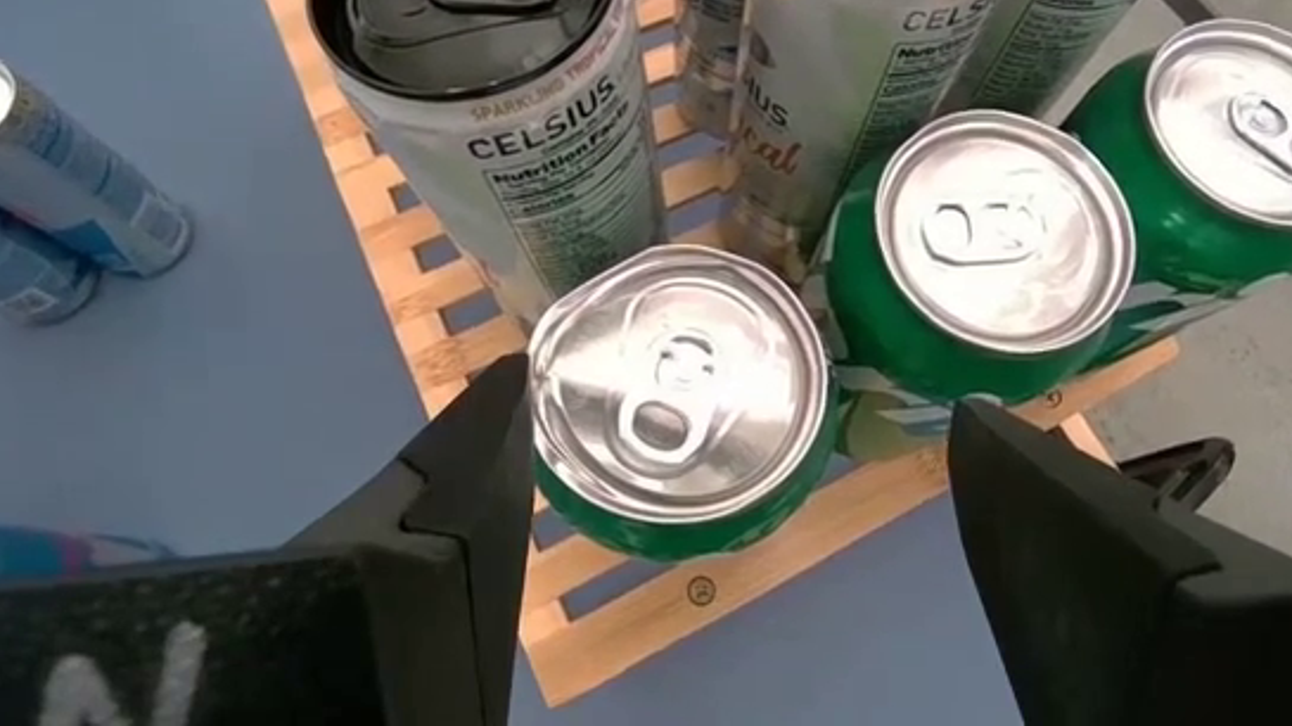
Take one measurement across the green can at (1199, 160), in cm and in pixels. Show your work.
Physical span ≈ 5.7 cm
Edge pixels: (1148, 56), (1261, 286)
Apparent span = √((1261 - 1148)² + (286 - 56)²) = 256 px
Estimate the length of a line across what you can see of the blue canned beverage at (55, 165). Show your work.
Physical span ≈ 5.2 cm
Edge pixels: (17, 216), (83, 128)
Apparent span = √((83 - 17)² + (216 - 128)²) = 110 px
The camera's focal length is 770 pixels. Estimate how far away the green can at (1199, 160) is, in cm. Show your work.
Distance = focal length · physical span / apparent span = 770 · 5.7 / 256 = 17.1 cm
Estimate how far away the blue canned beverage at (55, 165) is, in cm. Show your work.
Distance = focal length · physical span / apparent span = 770 · 5.2 / 110 = 36.4 cm
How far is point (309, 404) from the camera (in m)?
0.418
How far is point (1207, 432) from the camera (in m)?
1.233
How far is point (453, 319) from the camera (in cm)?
27.4
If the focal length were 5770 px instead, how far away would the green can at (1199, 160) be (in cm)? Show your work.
Distance = focal length · physical span / apparent span = 5770 · 5.7 / 256 = 128.5 cm
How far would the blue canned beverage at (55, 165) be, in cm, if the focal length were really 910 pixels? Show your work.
Distance = focal length · physical span / apparent span = 910 · 5.2 / 110 = 43.0 cm
